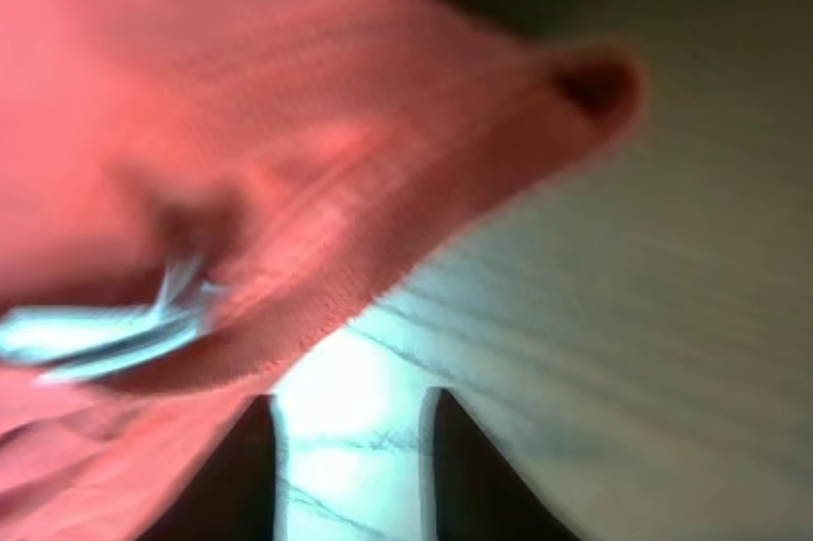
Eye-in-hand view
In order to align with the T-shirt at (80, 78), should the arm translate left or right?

left

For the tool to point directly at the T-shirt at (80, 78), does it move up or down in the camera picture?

up

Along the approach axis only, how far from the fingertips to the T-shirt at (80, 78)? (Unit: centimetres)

5.4 cm

